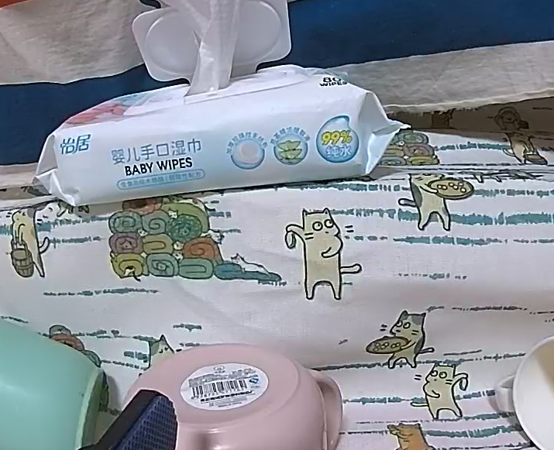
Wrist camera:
I'd like the distance from the camera to the spot at (343,17).
Answer:
321 millimeters
If I'm looking through this camera, how far away is the green cup at pixel (22,395)?
Answer:
250 millimeters
I'd like to know the distance between the wipes pack at pixel (213,147) and the green cup at pixel (22,395).
Answer:
189 millimeters
Give the depth of the wipes pack at pixel (213,147) relative to the camera.
Answer:
260 millimeters
Could you estimate how far the spot at (376,254) is from the camera?
Answer:
265 millimeters
How far away does the spot at (369,370) sit from the point where this was shot?
Answer:
300 millimeters
For the log: distance between the spot at (273,18) and the spot at (376,254)?
Answer:
170 millimeters
